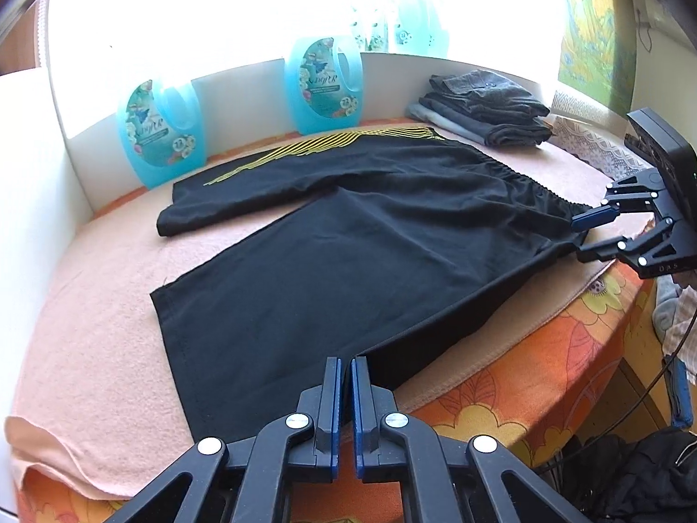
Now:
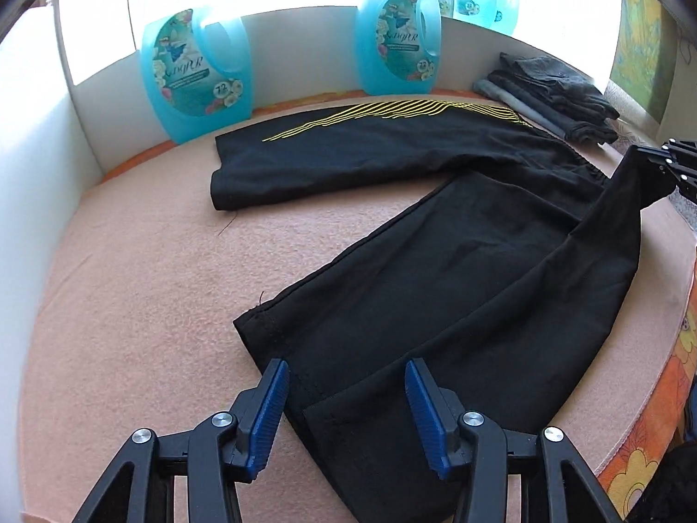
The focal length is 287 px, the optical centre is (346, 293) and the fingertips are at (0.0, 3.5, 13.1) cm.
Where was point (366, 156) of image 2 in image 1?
[259, 188]
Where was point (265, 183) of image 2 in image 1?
[189, 215]
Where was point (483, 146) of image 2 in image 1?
[366, 164]
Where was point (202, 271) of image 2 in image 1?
[145, 273]
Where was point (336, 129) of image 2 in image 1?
[256, 170]
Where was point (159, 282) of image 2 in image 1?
[121, 282]
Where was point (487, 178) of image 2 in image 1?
[346, 190]
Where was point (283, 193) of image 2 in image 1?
[200, 221]
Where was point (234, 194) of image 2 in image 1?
[169, 224]
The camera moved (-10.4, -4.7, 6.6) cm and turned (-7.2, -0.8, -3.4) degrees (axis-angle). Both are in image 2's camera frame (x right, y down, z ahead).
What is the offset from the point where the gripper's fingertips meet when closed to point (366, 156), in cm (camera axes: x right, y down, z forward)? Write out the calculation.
In image 1: (259, 188)
Lens distortion: too large to triangulate
Depth by eye ≈ 22.3 cm
Right of the camera ≈ 1.6 cm
Down from the camera ≈ -11.6 cm
From the fingertips = (right, down, depth) - fingertips = (1.6, -11.6, 22.3) - (0.0, 3.5, 13.1) = (1.6, -15.1, 9.2) cm
Between the fingers? no
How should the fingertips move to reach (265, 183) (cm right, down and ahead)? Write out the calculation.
In image 1: (189, 215)
Lens distortion: too large to triangulate
Depth by eye ≈ 19.9 cm
Right of the camera ≈ -6.1 cm
Down from the camera ≈ -8.3 cm
From the fingertips = (right, down, depth) - fingertips = (-6.1, -8.3, 19.9) - (0.0, 3.5, 13.1) = (-6.1, -11.8, 6.8) cm
Between the fingers? no
